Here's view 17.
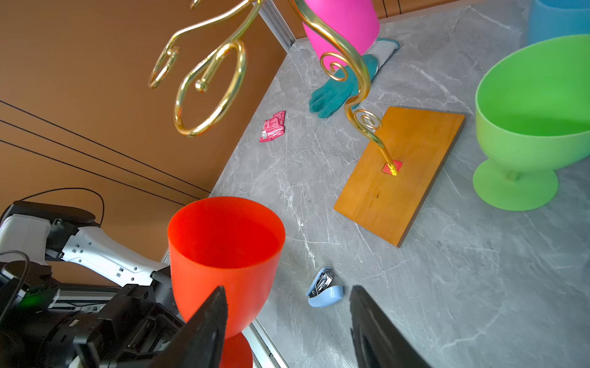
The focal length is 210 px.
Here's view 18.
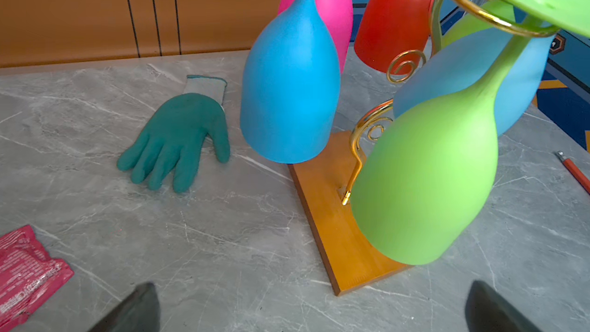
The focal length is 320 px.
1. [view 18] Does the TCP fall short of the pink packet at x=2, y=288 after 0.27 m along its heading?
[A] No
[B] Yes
A
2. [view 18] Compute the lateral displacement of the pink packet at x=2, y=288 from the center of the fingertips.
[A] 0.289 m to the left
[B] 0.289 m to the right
A
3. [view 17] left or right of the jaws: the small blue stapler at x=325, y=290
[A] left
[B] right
B
